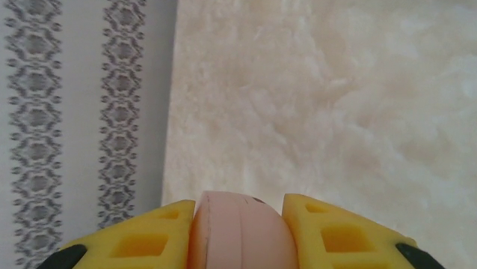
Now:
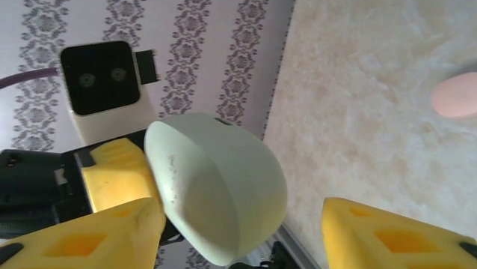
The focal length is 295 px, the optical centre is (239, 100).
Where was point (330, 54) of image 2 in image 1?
[219, 81]
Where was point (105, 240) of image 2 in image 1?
on the gripper
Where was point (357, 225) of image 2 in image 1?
on the gripper
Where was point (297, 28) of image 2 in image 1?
[183, 39]
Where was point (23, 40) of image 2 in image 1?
out of view
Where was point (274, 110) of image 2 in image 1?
[171, 140]
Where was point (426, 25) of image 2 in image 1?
[326, 63]
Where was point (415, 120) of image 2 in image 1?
[321, 195]
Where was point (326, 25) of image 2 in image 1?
[212, 40]
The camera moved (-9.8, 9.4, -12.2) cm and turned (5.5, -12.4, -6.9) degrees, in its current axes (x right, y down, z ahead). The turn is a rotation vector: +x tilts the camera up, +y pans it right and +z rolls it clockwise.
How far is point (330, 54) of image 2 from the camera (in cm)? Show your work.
Same point in image 1: (219, 81)
Lens distortion: small
With the camera's turn undone = (219, 81) rotated by (-5.5, 12.4, 6.9) degrees = (284, 111)
Shift in y = 111 - 54 = 57 px
Pixels from centre = 111 - 100 = 11 px
Depth = (focal length * move down - pixels from centre * move ahead) / shift = (295 * 9.4 - 11 * (-12.2)) / 57 = (2773 - (-134.2)) / 57 = 2907.2 / 57 = 51.0 cm
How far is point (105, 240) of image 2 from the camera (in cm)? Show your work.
Same point in image 1: it moves with the camera, so can't triangulate
Depth ≈ 6.6 cm
